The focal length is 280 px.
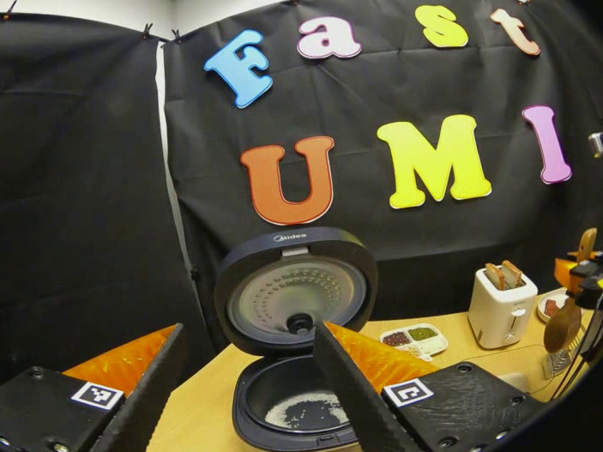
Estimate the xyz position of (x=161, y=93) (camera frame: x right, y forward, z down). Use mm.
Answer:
(-537, 861, -601)

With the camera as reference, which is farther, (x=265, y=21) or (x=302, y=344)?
(x=265, y=21)

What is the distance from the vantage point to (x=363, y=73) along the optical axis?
0.75 meters

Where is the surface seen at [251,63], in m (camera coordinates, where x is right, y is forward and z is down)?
(-0.157, 0.818, -0.670)

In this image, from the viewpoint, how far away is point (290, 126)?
829mm

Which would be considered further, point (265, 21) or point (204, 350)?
point (204, 350)

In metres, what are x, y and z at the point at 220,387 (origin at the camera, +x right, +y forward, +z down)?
(-0.152, 0.468, 0.392)

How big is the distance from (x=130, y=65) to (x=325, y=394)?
4.082 ft

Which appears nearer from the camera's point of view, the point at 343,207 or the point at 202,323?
the point at 343,207

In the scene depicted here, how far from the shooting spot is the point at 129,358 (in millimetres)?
91

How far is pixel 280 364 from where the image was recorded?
35.6 centimetres

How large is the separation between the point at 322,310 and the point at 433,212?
0.52 m

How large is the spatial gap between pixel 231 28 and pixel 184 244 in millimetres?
1013

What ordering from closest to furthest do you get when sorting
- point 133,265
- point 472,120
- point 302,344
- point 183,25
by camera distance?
point 302,344 → point 472,120 → point 133,265 → point 183,25

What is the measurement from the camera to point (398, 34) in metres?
0.69

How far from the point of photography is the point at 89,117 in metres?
0.61

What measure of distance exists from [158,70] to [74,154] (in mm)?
567

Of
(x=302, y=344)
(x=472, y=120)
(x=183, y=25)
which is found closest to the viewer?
(x=302, y=344)

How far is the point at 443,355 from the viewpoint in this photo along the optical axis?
1.500ft

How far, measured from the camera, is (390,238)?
746 mm

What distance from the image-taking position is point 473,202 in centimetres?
69.1

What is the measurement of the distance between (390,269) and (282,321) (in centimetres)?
46.0

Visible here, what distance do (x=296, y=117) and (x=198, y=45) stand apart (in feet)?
1.93
